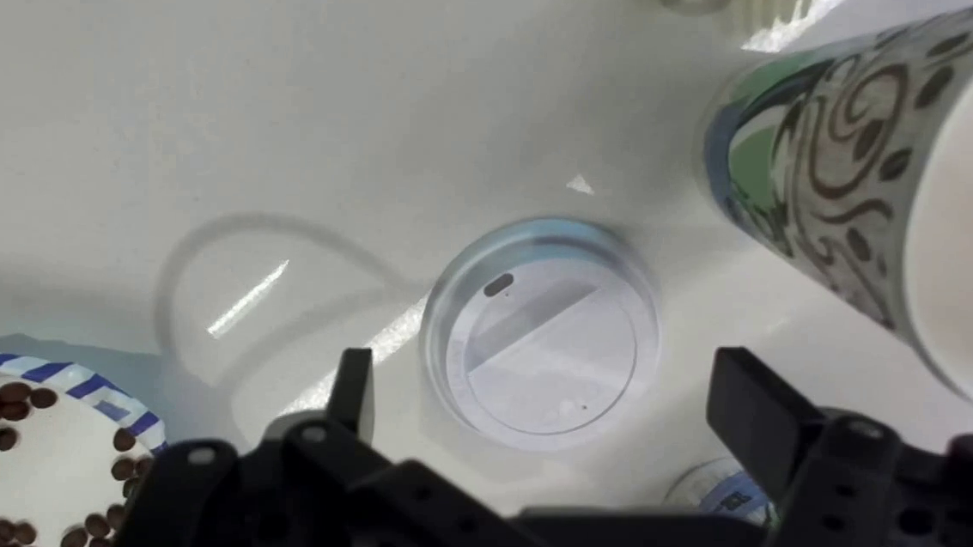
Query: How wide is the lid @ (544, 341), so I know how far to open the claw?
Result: Approximately 9cm.
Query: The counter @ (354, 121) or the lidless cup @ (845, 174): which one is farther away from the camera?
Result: The counter.
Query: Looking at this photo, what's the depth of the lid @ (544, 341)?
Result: Approximately 24cm.
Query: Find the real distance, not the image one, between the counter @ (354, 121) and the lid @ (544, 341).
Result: Approximately 11cm.
